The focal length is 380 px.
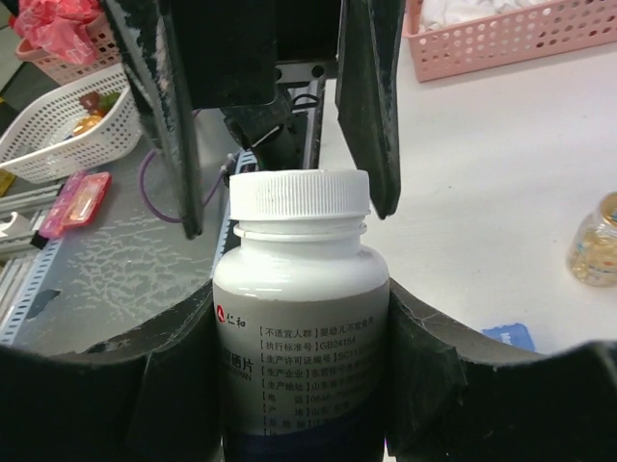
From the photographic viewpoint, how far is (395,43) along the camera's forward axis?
0.117 metres

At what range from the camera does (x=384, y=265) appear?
0.340 ft

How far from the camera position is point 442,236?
427 millimetres

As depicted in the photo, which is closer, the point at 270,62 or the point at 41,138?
the point at 270,62

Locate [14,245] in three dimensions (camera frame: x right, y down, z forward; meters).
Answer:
(-0.531, 0.025, 0.674)

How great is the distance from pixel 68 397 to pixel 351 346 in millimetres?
60

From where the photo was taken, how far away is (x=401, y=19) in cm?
11.8

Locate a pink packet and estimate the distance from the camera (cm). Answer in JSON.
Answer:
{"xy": [75, 200], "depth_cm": 68.9}

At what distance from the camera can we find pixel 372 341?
9.6 centimetres

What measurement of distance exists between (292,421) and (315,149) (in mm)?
513

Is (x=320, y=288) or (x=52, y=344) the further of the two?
(x=52, y=344)

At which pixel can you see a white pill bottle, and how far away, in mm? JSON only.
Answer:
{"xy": [299, 318], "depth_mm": 86}

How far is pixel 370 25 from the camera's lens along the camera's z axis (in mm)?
115

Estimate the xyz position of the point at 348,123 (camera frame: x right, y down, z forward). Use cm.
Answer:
(1.5, -4.1, 14.1)

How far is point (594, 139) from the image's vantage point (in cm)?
42.6

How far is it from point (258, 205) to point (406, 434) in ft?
0.223

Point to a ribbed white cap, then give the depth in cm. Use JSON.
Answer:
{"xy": [299, 197], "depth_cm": 8.6}

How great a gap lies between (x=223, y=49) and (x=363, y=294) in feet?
0.373

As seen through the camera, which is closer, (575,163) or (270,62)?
(270,62)

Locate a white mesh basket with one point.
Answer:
(67, 125)

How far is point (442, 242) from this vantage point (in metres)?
0.424
